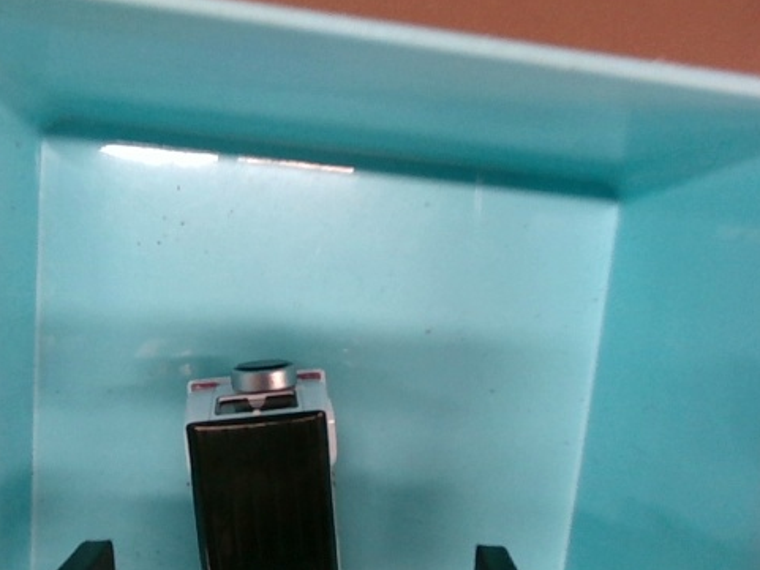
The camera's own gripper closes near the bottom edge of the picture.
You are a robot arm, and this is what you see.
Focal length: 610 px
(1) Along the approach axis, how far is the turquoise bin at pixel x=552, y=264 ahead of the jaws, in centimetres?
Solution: About 9.0 cm
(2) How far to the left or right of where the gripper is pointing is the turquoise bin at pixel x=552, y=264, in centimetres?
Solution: Right: 9.7 cm
